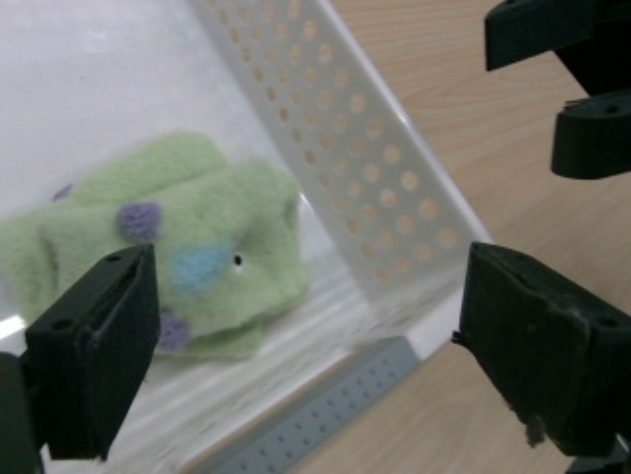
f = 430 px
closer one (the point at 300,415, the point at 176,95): point at 300,415
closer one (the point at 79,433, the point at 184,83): point at 79,433
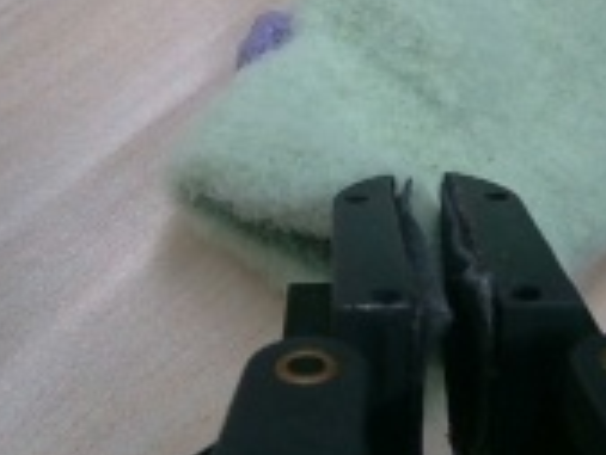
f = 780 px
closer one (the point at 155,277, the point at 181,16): point at 155,277
